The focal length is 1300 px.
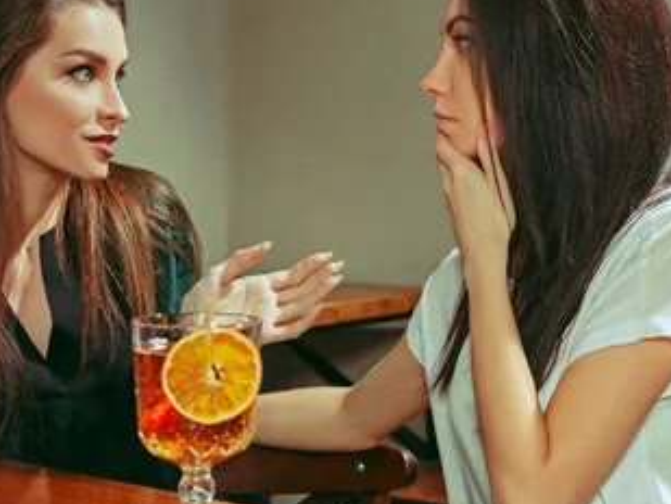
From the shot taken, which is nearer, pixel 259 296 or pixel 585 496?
pixel 585 496

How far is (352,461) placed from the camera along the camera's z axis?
1293 mm

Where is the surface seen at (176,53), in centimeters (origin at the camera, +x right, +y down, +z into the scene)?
(-43, -54, 354)

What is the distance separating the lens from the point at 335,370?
10.4 feet

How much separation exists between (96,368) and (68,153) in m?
0.29

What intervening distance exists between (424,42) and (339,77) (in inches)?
11.8

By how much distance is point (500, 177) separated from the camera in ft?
4.26

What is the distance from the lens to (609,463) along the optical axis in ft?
3.73

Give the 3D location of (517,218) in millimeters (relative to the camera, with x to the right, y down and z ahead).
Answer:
(190, -35, 1346)

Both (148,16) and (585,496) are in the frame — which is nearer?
(585,496)

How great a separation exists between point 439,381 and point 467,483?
11cm

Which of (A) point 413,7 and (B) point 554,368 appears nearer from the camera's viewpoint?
(B) point 554,368

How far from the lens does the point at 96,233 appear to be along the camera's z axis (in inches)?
70.4

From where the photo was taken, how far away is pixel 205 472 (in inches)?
35.7

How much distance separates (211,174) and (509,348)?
2608 mm

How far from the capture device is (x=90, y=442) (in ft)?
5.45

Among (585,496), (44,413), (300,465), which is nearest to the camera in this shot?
(585,496)

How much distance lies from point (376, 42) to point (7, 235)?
6.05 feet

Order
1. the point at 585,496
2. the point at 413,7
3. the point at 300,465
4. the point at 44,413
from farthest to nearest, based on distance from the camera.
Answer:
the point at 413,7, the point at 44,413, the point at 300,465, the point at 585,496

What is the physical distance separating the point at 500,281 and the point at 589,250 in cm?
12

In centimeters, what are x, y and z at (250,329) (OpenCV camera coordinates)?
(-6, 5, 91)

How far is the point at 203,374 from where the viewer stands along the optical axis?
2.89 ft

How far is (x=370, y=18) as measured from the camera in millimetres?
3451
